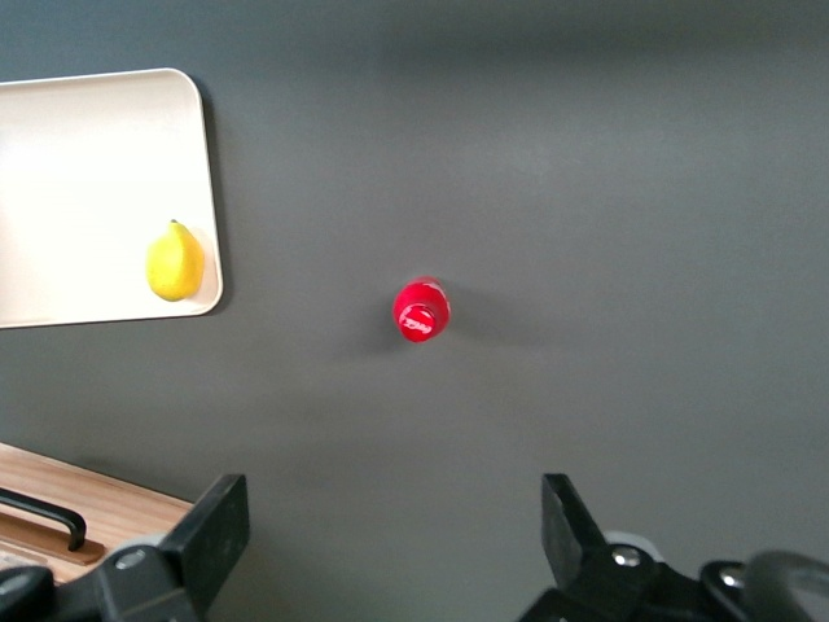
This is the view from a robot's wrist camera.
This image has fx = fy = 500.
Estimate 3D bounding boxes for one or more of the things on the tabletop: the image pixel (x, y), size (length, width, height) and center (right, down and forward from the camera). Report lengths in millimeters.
- red bottle: [421, 311], [46, 45, 152], [8, -7, 477] mm

